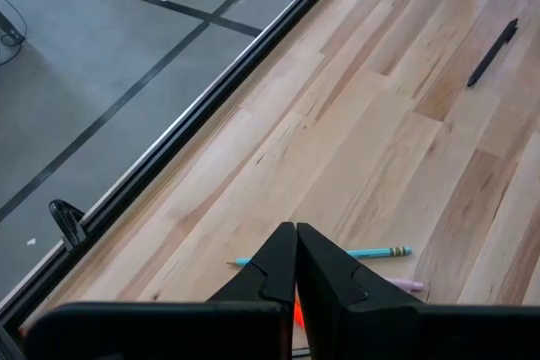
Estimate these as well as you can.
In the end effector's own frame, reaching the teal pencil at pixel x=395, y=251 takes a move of 115 mm to the right, 120 mm down and 186 mm forward.
